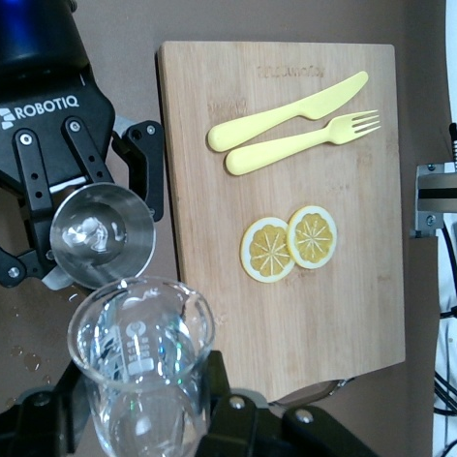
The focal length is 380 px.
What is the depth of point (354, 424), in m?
0.408
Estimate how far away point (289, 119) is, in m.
0.330
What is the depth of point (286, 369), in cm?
35.6
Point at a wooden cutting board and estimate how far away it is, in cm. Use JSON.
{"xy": [326, 323], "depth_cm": 36.5}
